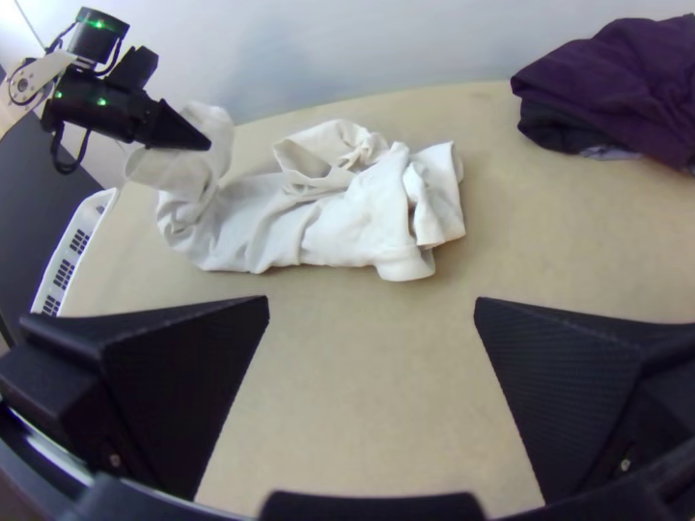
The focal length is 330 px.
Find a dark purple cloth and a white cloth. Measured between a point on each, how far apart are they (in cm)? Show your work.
Dark purple cloth: pixel (632, 80), depth ≈ 25.4 cm
White cloth: pixel (355, 206), depth ≈ 30.7 cm
Offset across the image ≈ 32.9 cm
Depth offset = 30.7 - 25.4 = 5.3 cm
Distance = sqrt(offset across the image^2 + depth offset^2) = sqrt(32.9^2 + 5.3^2) = 33.3 cm
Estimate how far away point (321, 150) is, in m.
0.356
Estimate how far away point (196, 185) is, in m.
0.352
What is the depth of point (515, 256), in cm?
29.7
